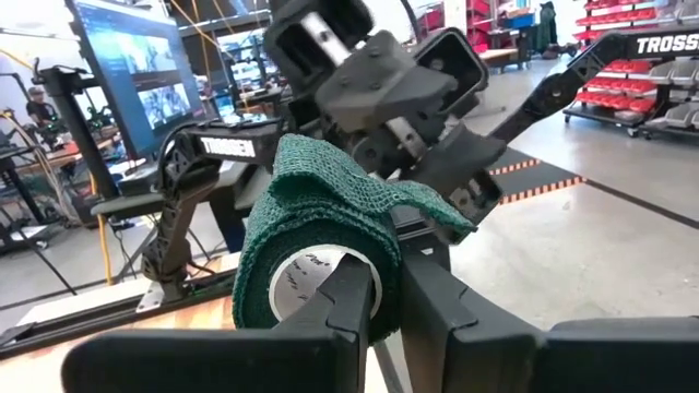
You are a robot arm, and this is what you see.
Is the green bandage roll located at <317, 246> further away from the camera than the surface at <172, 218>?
No
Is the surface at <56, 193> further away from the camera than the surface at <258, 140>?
Yes
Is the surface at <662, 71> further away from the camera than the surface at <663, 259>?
Yes
